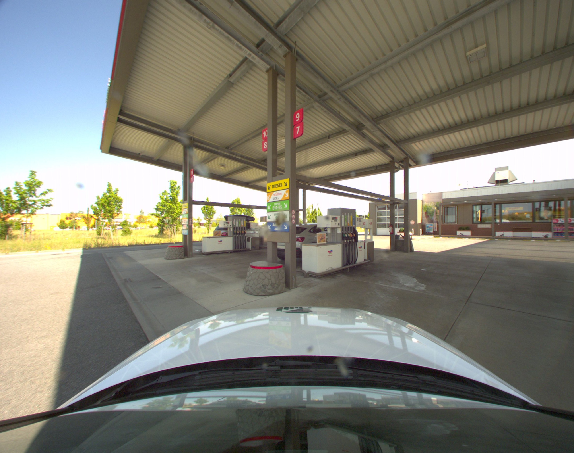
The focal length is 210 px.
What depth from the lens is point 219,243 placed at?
1136cm

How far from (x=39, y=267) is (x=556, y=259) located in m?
20.0

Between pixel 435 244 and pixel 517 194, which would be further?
pixel 517 194

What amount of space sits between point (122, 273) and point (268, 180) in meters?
5.94

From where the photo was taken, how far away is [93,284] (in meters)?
5.71

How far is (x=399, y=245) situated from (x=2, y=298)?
13639mm

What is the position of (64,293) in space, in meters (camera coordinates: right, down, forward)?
(-5.30, 1.57, 5.02)

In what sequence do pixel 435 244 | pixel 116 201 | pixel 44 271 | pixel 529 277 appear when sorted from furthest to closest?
pixel 116 201
pixel 435 244
pixel 44 271
pixel 529 277

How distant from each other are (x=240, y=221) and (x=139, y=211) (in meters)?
65.5

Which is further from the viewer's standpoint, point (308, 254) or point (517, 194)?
point (517, 194)

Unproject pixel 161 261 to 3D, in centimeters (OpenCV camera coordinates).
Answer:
(-561, 156, 929)

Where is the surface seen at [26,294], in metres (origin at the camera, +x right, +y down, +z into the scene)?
(-6.10, 1.57, 4.94)

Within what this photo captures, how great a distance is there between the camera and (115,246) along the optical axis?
16.0m

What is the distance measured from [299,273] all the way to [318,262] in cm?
80

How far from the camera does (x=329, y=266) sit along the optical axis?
639cm

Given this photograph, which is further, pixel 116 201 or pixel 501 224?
pixel 116 201

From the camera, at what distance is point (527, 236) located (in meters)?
17.1

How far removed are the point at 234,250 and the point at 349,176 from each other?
8839 millimetres

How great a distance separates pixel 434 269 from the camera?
22.4 ft

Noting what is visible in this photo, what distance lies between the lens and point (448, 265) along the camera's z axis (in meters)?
7.24

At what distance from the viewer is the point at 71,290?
5228 millimetres

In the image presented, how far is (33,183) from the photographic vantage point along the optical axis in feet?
59.1

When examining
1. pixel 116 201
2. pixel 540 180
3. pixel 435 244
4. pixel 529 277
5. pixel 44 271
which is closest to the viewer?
pixel 529 277
